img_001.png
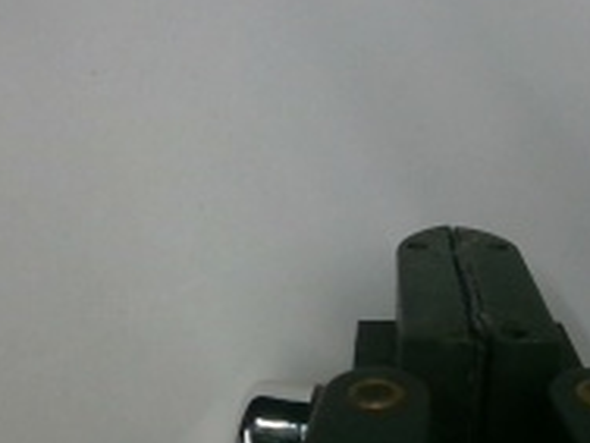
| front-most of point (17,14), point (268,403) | point (268,403) |
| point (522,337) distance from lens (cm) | 7.4 |
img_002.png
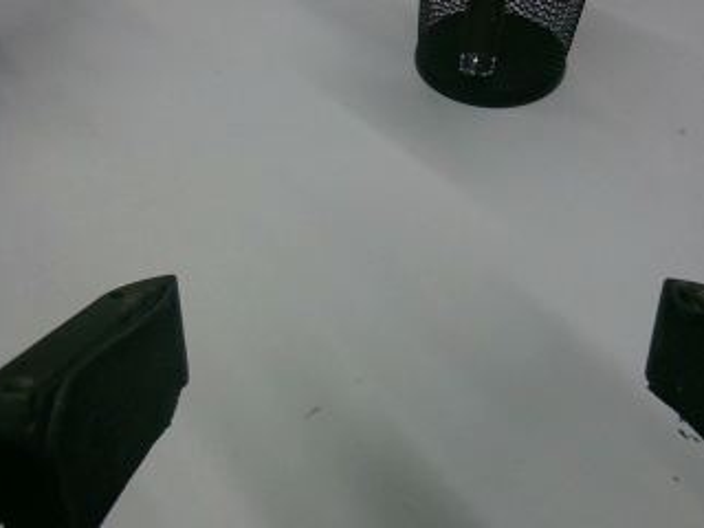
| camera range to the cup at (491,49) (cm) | 22.6 |
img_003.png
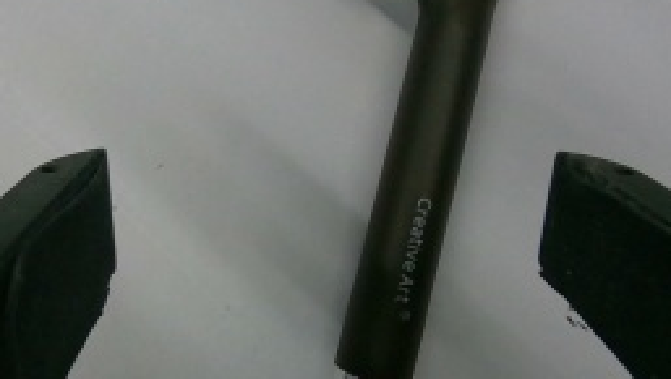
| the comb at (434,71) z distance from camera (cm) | 14.8 |
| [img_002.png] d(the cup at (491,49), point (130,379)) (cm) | 21.9 |
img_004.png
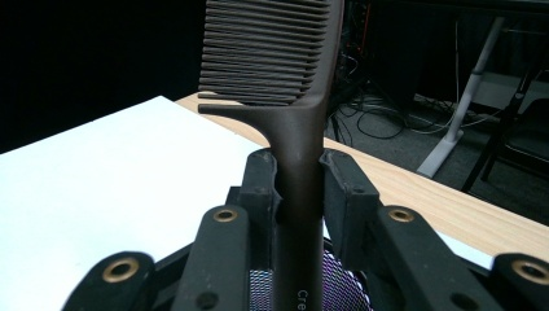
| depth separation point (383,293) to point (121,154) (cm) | 29.7 |
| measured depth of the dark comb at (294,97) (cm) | 10.2 |
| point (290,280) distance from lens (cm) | 10.0 |
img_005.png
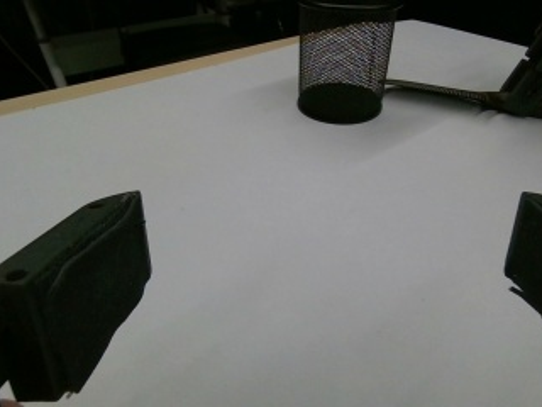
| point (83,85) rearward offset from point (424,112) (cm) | 6.7 |
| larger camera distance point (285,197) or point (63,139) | point (63,139) |
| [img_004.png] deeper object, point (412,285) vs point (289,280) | point (289,280) |
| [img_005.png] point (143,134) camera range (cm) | 32.5 |
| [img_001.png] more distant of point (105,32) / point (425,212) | point (105,32) |
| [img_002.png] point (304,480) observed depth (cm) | 15.6 |
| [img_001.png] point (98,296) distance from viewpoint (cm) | 12.8 |
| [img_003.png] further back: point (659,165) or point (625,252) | point (659,165) |
